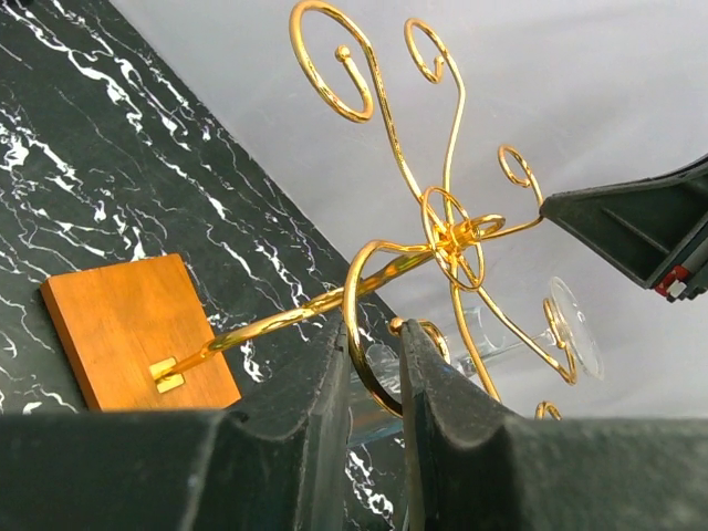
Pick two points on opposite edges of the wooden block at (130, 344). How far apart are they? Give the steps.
Real size ≈ 12.0 cm
Endpoints: (73, 369), (204, 314)
Size in the image = √((204 − 73)² + (369 − 314)²) = 142 px
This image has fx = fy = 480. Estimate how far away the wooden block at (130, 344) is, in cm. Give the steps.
Distance from the camera = focal length × real size ÷ size in the image = 480 × 12.0 ÷ 142 = 40.6 cm
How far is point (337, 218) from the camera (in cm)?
66.8
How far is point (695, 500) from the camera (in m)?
0.030
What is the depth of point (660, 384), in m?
0.717
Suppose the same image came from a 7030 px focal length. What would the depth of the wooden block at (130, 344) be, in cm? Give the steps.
Distance from the camera = focal length × real size ÷ size in the image = 7030 × 12.0 ÷ 142 = 594.1 cm
